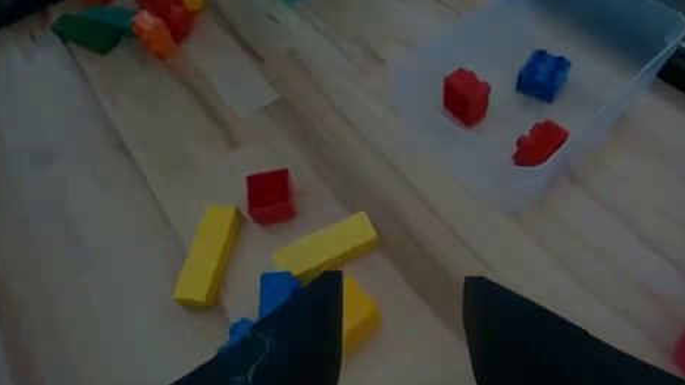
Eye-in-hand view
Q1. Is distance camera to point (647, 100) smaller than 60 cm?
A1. yes

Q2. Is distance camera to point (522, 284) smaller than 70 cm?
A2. yes

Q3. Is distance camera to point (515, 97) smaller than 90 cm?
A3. yes

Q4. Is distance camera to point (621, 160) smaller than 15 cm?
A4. no

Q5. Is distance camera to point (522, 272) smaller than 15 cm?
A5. no

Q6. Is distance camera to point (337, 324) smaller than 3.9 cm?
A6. no

